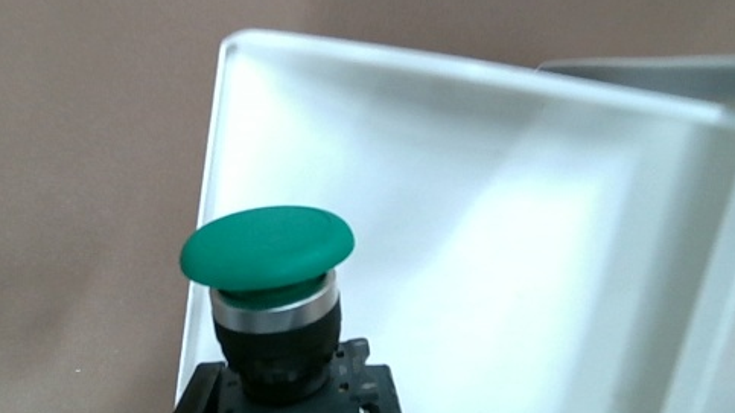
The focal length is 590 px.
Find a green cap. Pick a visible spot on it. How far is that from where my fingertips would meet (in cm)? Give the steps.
Where the fingertips would meet: at (293, 393), depth ≈ 16.4 cm
Green cap: at (262, 249), depth ≈ 13.1 cm
Forward = object depth - fingertip depth = 13.1 - 16.4 = -3.3 cm
Right of the fingertips ≈ -0.5 cm
Down from the fingertips ≈ -4.4 cm
Distance = √(forward² + right² + down²) = √((-3.3)² + (-0.5)² + (-4.4)²) = 5.5 cm
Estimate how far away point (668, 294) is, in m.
0.21
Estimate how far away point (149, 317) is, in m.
0.33
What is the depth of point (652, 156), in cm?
21.3
